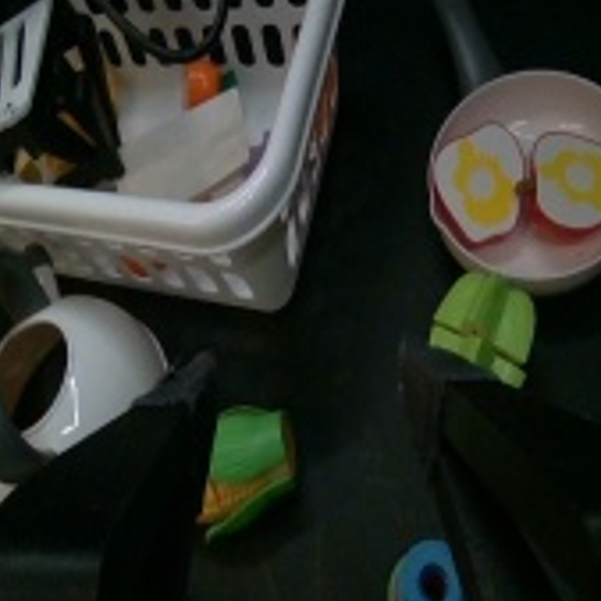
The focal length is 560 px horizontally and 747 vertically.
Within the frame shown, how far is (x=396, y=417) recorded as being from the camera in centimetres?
30.5

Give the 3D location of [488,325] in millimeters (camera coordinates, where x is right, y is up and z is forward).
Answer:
(90, -9, 270)

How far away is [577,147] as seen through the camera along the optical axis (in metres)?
0.312

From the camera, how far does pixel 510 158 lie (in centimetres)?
32.0

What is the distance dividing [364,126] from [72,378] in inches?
9.13

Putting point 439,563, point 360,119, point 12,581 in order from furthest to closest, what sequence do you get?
1. point 360,119
2. point 439,563
3. point 12,581

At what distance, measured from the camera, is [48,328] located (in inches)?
12.71

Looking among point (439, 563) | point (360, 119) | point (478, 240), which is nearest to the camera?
point (439, 563)

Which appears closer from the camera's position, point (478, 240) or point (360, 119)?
point (478, 240)

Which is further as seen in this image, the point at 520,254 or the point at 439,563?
the point at 520,254

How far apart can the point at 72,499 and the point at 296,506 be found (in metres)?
0.229

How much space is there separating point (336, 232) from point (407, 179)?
54 millimetres

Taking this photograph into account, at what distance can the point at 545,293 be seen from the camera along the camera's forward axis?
0.294 m

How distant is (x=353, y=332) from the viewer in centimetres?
33.2

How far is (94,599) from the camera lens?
0.225ft

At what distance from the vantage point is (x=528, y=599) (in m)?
0.107

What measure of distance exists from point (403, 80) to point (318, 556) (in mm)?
257

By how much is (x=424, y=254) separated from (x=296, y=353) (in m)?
0.090

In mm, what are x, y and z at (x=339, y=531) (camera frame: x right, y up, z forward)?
(20, -89, 288)

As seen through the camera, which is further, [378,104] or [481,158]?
[378,104]

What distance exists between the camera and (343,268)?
35.3 cm

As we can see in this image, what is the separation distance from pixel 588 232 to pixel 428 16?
19.5 centimetres

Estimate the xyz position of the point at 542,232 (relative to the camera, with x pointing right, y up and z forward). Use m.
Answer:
(0.133, 0.028, 0.310)
